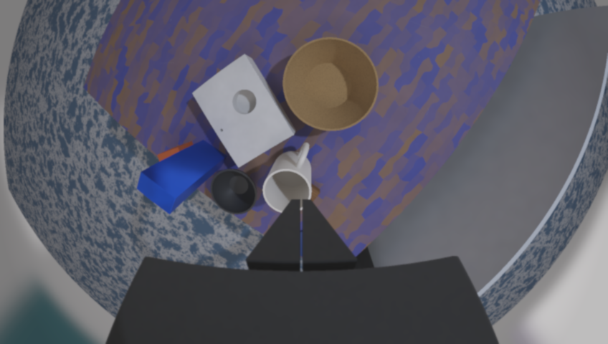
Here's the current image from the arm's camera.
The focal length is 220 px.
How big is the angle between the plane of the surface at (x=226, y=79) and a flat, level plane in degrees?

~0°

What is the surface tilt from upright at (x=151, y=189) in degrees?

~90°

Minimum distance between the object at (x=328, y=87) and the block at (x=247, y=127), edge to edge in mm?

~21 mm

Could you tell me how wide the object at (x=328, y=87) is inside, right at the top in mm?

~157 mm

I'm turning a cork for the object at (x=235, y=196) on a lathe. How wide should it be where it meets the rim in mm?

~95 mm

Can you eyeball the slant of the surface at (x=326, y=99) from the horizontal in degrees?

~0°

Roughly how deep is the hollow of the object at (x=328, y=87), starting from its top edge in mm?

~60 mm

